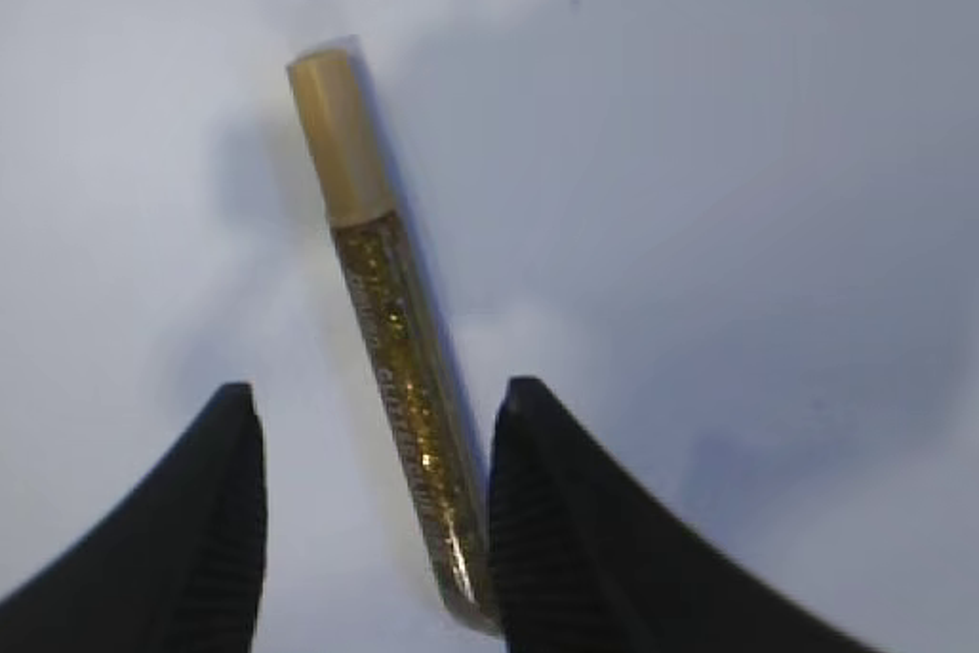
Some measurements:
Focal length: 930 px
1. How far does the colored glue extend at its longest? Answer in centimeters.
12.7
